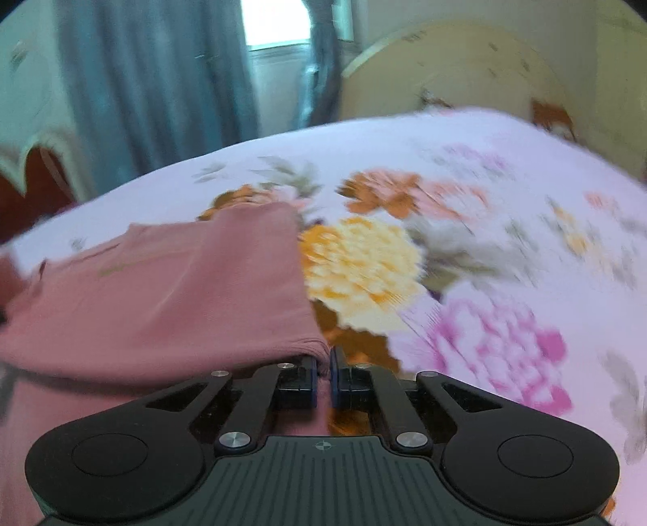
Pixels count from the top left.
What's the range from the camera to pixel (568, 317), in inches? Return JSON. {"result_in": 6}
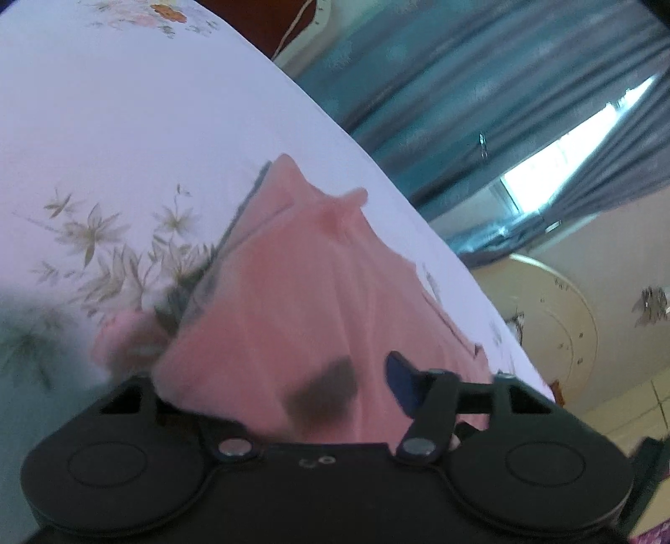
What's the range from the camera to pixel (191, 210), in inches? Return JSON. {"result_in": 5}
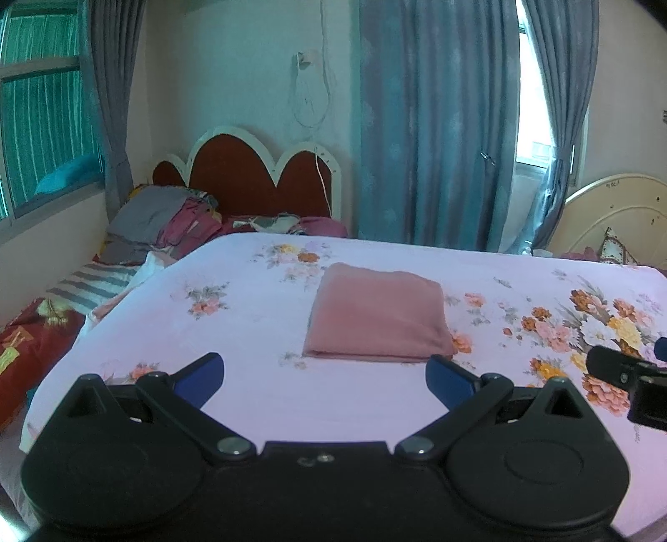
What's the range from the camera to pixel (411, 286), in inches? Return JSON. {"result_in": 25}
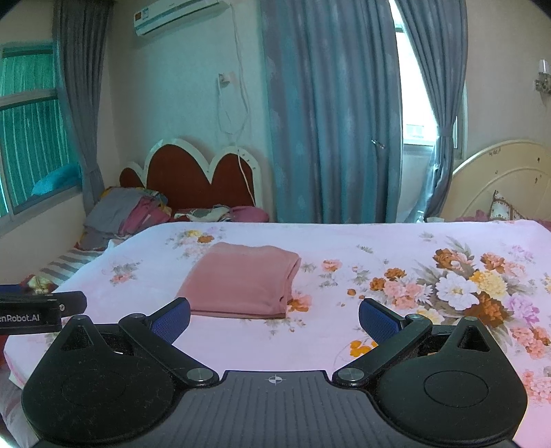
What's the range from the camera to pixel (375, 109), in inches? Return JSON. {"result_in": 51}
